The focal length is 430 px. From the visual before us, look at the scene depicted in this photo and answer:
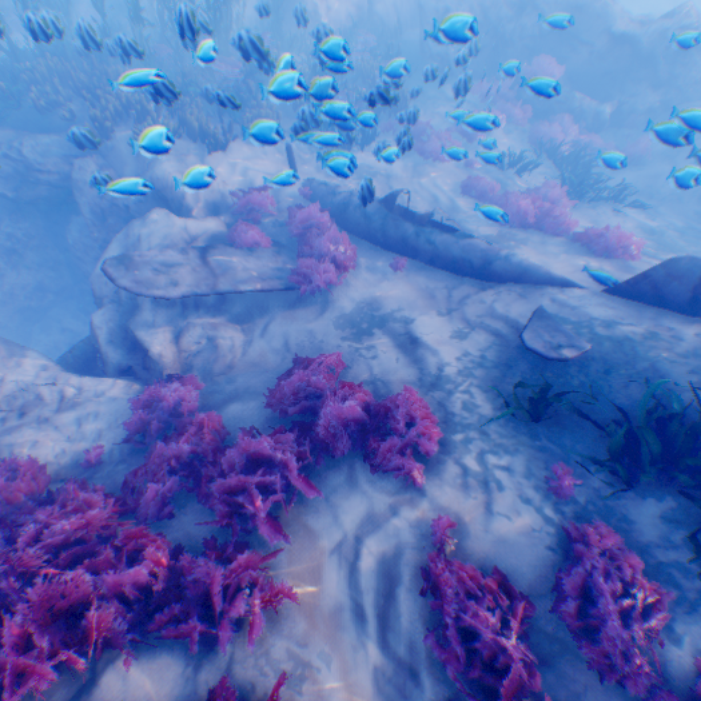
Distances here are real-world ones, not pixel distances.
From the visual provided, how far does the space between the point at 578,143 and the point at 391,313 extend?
1337 centimetres

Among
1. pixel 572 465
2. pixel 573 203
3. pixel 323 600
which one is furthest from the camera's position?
pixel 573 203

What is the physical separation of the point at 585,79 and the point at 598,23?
1.84m

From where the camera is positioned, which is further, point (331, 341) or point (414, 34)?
point (414, 34)

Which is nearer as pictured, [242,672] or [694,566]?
[242,672]

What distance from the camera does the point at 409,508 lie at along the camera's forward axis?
206 inches

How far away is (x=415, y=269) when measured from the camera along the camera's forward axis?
10.1 m

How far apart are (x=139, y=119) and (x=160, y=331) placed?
25.5ft

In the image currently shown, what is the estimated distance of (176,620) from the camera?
4.21 metres

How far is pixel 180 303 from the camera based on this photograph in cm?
963

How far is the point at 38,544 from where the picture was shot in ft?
15.1

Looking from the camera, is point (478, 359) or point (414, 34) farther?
point (414, 34)

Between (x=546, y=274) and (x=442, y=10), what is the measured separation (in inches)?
631

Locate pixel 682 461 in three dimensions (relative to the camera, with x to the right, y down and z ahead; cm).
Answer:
(374, 127, 485)

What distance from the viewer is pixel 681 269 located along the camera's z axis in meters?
7.34

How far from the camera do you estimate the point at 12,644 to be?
139 inches

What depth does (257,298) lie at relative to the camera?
388 inches

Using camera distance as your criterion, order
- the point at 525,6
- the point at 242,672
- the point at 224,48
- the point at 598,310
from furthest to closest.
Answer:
the point at 525,6 → the point at 224,48 → the point at 598,310 → the point at 242,672

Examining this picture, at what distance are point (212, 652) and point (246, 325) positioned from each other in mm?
6492

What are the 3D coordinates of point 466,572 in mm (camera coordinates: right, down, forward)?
(1237, 2386, 4460)

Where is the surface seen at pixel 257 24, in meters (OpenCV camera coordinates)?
(-4.20, -14.40, 19.92)

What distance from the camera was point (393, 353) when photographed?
7.61 m

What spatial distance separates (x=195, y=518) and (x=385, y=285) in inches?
243
